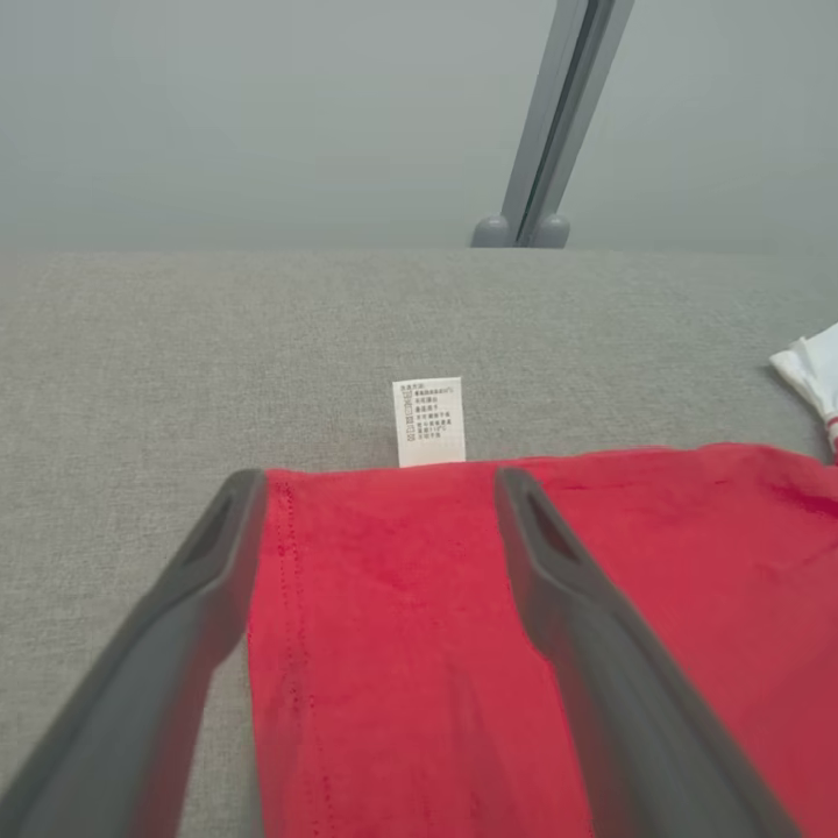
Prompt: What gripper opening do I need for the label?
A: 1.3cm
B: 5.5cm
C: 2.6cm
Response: C

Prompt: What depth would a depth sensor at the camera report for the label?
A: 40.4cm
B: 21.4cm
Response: B

